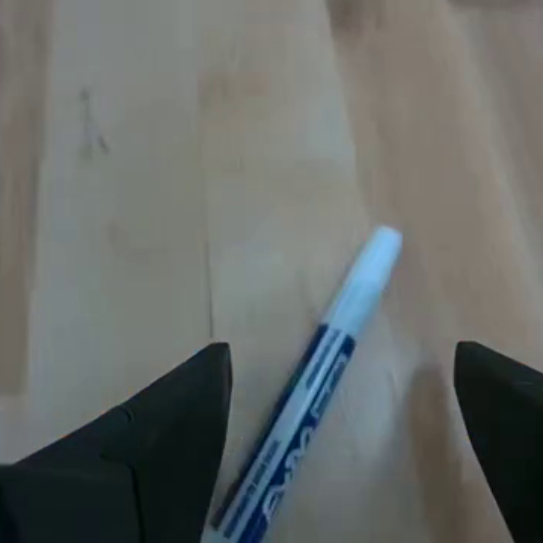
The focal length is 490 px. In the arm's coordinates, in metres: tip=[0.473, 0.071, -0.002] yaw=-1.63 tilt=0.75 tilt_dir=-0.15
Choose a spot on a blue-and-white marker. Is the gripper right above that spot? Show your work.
Blue-and-white marker: pixel (252, 503)
Where the gripper would land: (342, 358)
Gap right in the picture ≈ -0.019 m
Gap up in the picture ≈ -0.029 m
Picture right, in the arm's axes = (cos(yaw), sin(yaw)) = (cos(-1.63), sin(-1.63)) = (-0.059, -0.998)
Picture up, in the arm's axes = (-sin(yaw), cos(yaw)) = (0.998, -0.059)
Move = gap right × picture right + gap up × picture up = -0.019 × (-0.059, -0.998) + (-0.029) × (0.998, -0.059) = (-0.028, 0.021) m
Goal = tip + move = (0.473, 0.071) + (-0.028, 0.021) = (0.445, 0.092) m
Distance to move = √((-0.028)² + 0.021²) = 0.035 m
Lined up (within 0.02 m)? 0.035 ≥ 0.02, so no
